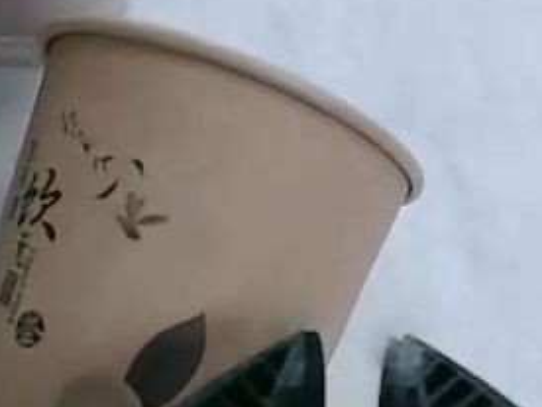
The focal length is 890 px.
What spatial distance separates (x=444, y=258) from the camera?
0.201 metres

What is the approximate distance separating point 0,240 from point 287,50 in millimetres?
89

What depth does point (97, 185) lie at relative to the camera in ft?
0.455

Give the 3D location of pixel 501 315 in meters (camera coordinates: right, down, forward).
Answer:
(0.052, 0.025, 0.198)

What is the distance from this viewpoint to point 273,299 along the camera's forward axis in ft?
0.465

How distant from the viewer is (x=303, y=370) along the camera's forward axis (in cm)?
12.8

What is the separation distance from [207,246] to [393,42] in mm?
96

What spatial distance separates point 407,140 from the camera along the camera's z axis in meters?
0.207

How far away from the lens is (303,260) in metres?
0.143

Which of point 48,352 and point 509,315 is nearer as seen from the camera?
point 48,352

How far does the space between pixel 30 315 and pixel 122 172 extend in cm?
2.6

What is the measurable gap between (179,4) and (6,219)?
0.084m

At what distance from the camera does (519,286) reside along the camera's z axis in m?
0.199

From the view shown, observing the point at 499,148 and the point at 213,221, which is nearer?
the point at 213,221

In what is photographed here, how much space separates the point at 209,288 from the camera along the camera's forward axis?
0.449 feet

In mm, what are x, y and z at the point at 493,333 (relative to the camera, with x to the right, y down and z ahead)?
(50, 29, 197)

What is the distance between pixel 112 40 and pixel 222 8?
0.077 metres

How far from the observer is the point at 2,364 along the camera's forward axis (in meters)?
0.141

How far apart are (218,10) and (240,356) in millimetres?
102

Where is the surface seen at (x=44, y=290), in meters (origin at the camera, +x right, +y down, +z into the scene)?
(-0.034, 0.013, 0.139)

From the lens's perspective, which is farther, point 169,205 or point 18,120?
point 18,120
